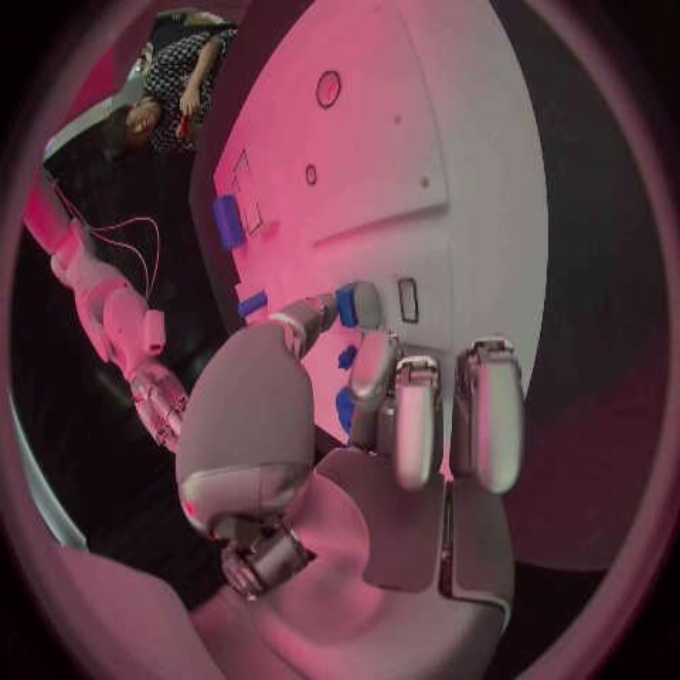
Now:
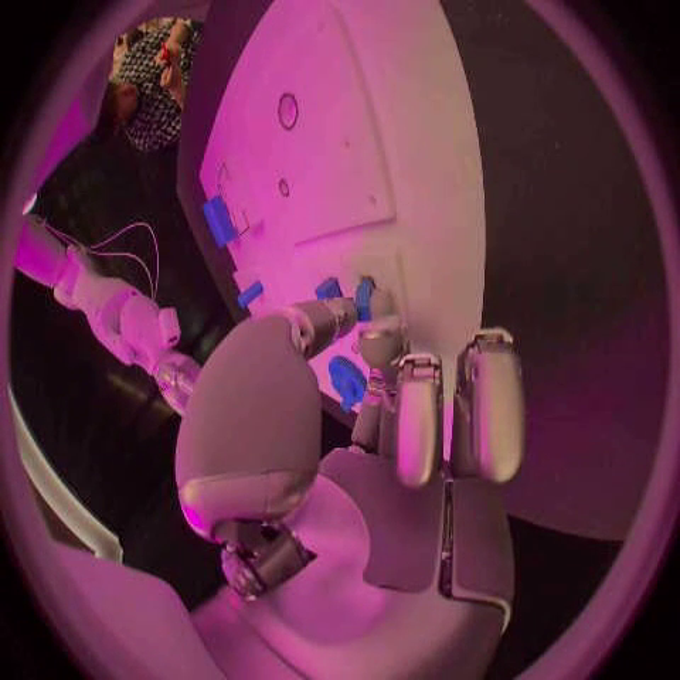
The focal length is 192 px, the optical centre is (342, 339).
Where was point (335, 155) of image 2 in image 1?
[380, 133]
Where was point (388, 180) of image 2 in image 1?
[441, 164]
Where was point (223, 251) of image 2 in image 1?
[227, 255]
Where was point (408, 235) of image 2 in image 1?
[460, 228]
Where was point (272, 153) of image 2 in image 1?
[302, 137]
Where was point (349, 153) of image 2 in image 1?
[398, 132]
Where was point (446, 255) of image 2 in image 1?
[503, 252]
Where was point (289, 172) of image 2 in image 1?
[320, 156]
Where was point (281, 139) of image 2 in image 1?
[315, 120]
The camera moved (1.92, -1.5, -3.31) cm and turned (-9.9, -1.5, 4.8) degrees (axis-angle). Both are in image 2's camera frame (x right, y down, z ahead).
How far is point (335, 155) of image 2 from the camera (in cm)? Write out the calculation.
Match in image 1: (380, 133)
Lens distortion: too large to triangulate
Depth ≈ 9.7 cm
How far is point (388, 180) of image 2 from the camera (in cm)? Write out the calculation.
Match in image 1: (441, 164)
Lens distortion: too large to triangulate
Depth ≈ 9.2 cm
